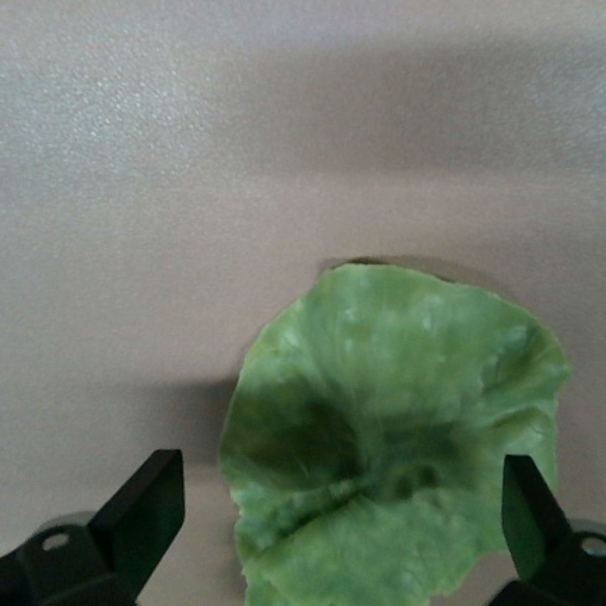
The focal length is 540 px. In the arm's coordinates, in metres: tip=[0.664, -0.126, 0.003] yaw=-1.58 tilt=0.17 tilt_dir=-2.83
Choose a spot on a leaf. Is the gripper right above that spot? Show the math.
Leaf: at (395, 438)
Spot straight below the gripper: (344, 481)
Offset right in the picture ≈ 0.016 m
Offset up in the picture ≈ 0.015 m
Picture right, in the arm's axes = (cos(yaw), sin(yaw)) = (cos(-1.58), sin(-1.58)) = (-0.009, -1.000)
Picture up, in the arm's axes = (-sin(yaw), cos(yaw)) = (1.000, -0.009)
Move = offset right × picture right + offset up × picture up = 0.016 × (-0.009, -1.000) + 0.015 × (1.000, -0.009) = (0.015, -0.016) m
New position = tip + move = (0.664, -0.126) + (0.015, -0.016) = (0.679, -0.142) m
Distance to move = √(0.015² + (-0.016)²) = 0.022 m
Lined up (within 0.02 m)? 0.022 ≥ 0.02, so no
